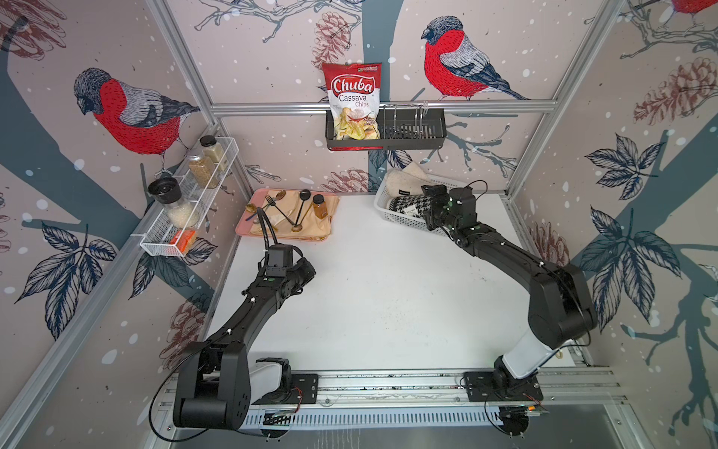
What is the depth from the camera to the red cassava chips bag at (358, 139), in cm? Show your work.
Edge pixels: (335, 139), (380, 139)
Actual size: about 14.9 cm
Size in the image = 380 - 335 = 45 px
Focal length: about 270 px
Distance from the camera = focal length * actual size / size in the image = 270 * 14.9 / 45 = 89.4 cm
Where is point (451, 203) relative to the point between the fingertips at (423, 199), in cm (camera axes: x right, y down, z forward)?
3.0, 2.3, -19.6
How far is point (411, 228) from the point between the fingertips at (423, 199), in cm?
20.6
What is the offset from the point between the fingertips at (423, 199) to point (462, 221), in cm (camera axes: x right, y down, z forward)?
5.5, 7.0, -20.7
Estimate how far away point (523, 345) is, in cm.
57.6
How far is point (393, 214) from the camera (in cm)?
105.3
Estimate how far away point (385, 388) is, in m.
0.758
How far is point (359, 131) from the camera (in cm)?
88.0
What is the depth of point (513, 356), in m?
0.621
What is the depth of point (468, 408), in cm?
72.1
